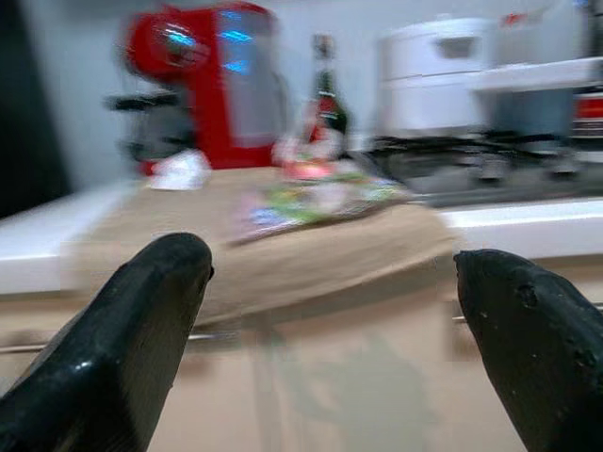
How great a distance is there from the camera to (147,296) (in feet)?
0.221

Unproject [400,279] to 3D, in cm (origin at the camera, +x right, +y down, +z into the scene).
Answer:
(9.5, 5.5, 35.8)

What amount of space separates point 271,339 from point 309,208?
0.140m

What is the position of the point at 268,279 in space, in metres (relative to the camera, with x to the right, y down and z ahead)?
(-0.028, 0.051, 0.336)

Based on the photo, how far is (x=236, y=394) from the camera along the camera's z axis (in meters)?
0.410

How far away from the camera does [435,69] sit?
0.577 m

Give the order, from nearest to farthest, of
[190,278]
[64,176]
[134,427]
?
[134,427], [190,278], [64,176]

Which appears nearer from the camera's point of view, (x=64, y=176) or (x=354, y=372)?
(x=354, y=372)

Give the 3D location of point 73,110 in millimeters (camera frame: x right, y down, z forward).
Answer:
(-514, -251, 865)

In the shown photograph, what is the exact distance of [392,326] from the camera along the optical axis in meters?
0.376

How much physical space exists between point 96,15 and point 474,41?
77.3 cm

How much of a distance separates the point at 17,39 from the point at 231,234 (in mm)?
762

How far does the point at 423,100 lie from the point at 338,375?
43.0cm

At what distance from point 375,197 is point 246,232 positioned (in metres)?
0.124

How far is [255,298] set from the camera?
1.098 ft

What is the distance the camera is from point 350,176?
1.374ft

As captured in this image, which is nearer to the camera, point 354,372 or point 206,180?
point 354,372

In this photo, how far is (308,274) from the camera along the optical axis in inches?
13.18

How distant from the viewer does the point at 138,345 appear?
62 mm

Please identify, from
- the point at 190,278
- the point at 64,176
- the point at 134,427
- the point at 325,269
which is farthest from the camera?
the point at 64,176

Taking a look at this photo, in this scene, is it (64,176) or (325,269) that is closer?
(325,269)

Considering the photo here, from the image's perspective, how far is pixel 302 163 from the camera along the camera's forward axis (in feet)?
1.532
